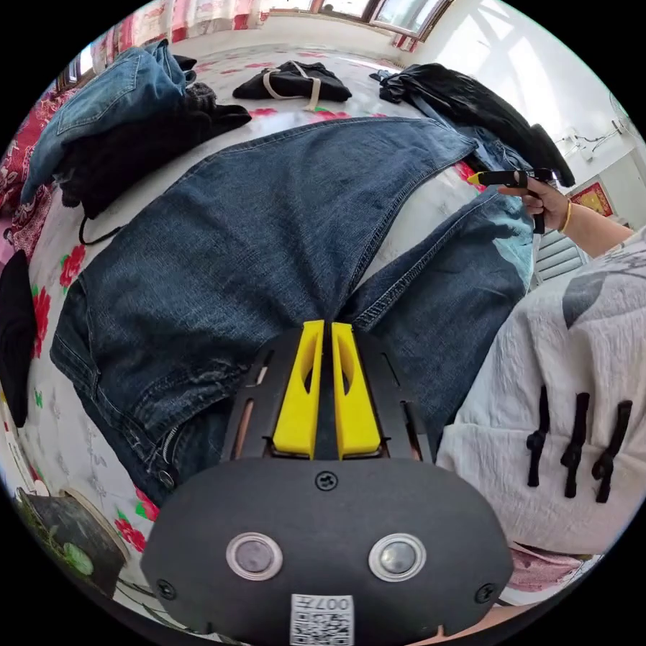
For this image, is the point at (273, 437) less than 10 centimetres away from the camera? -> yes
In three-dimensional space, how far apart are the point at (238, 488) and the point at (205, 479) in cm? Digits only. -> 1
From the camera, how far is the point at (449, 480) in cm? Digits only. -> 4
I want to know how far the point at (286, 434) is from the camera. Use cm. Digits only. -> 6
Is the point at (205, 479) more remote from the camera than the point at (383, 429)? -> no
How far do you reckon the point at (383, 429) is from the point at (449, 480) in cm? Digits only. -> 3
Estimate the camera's range to the point at (238, 488). Use cm. Digits only. -> 4
